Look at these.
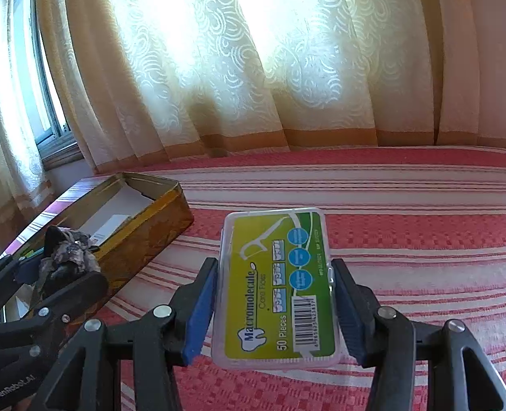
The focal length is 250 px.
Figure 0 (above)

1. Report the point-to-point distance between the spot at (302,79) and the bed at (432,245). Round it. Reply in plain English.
Estimated: 12 in.
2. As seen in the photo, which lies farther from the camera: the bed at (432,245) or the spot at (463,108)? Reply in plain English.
The spot at (463,108), I'd say.
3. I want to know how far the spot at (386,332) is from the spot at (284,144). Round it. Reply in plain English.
~15 in
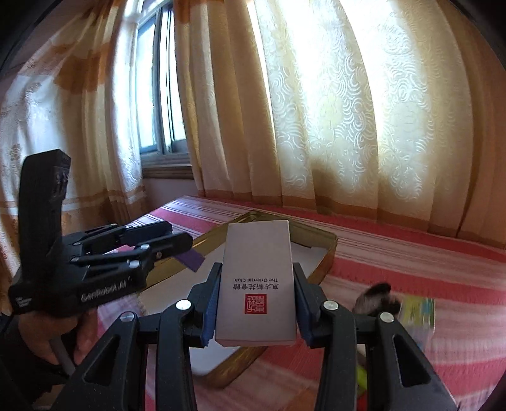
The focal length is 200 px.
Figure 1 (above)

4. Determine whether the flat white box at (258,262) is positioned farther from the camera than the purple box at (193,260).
No
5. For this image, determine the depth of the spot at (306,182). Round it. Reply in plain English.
Maybe 18 in.
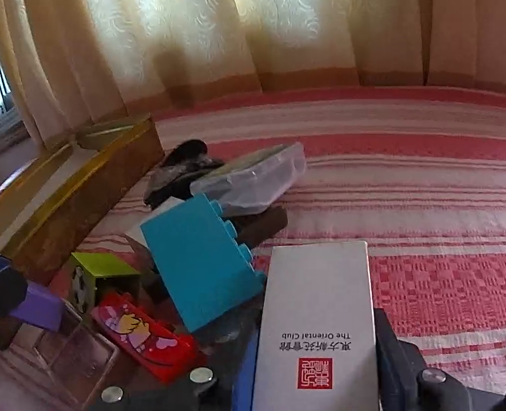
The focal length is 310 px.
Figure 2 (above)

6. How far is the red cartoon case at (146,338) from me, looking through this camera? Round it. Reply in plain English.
Approximately 5 in.
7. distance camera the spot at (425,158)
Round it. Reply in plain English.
Estimated at 9 in.
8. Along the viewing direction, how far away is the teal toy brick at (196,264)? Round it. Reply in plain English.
I'd estimate 5 in.
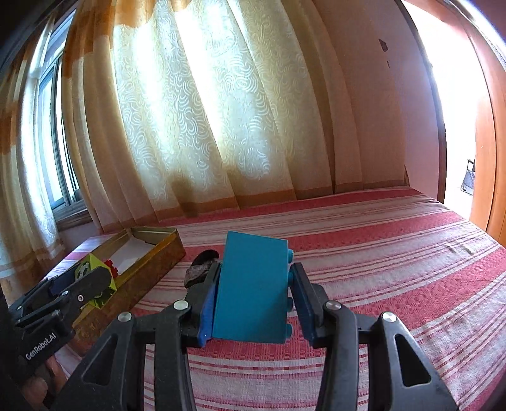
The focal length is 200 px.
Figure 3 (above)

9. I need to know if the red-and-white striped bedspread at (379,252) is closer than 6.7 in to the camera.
No
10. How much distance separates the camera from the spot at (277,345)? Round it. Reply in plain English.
I'd estimate 6 in.
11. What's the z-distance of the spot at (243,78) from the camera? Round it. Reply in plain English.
Close to 14 in.
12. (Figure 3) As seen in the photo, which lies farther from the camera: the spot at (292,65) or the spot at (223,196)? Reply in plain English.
The spot at (223,196) is further.
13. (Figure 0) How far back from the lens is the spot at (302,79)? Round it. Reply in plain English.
I'd estimate 13 in.
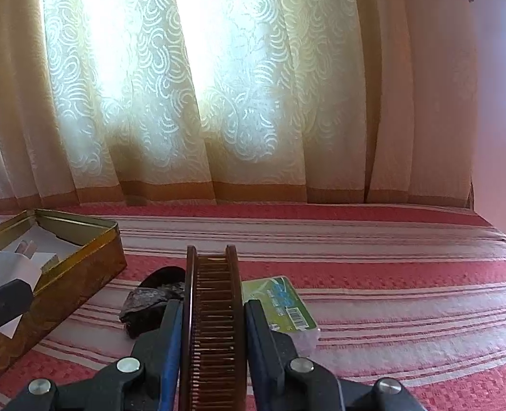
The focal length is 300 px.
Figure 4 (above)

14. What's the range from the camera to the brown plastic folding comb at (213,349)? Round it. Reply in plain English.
Roughly 3 in.
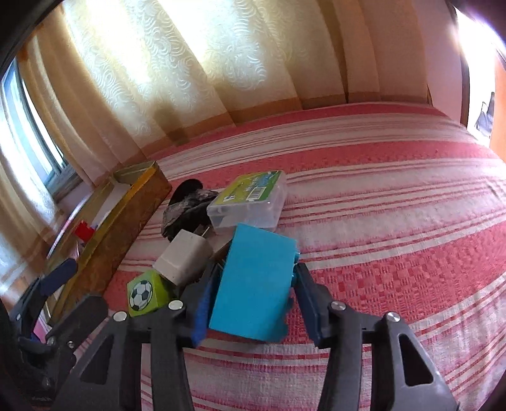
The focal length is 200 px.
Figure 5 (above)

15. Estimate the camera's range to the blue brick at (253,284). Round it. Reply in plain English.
Somewhere near 4 in.
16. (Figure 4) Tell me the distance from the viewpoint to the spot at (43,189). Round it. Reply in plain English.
Depth: 18 in.
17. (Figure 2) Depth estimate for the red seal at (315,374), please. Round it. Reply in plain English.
Looks like 3 in.
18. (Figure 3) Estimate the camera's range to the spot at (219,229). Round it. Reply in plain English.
It's roughly 17 in from the lens.
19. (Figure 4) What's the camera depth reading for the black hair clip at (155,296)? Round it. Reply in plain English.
Close to 8 in.
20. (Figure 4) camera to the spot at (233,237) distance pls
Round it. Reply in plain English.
About 15 in from the camera.
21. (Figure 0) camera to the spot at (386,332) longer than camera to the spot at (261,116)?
No
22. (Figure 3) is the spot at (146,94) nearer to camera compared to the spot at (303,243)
No
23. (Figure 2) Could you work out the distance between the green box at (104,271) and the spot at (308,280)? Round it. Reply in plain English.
Roughly 4 in in a straight line.
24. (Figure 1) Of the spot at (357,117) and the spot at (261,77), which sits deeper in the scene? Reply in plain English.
Farther: the spot at (261,77)
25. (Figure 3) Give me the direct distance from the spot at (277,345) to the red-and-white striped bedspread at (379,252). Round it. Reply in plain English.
Roughly 8 in.
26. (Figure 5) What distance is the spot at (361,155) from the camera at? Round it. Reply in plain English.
It's roughly 8 in from the lens.
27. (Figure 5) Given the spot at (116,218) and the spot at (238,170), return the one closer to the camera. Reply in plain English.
Looks like the spot at (116,218).
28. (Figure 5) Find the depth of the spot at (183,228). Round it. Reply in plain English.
Approximately 7 in.
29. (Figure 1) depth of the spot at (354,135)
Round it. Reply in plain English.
Looks like 14 in.
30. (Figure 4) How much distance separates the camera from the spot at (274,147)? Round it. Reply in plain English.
I'd say 18 in.
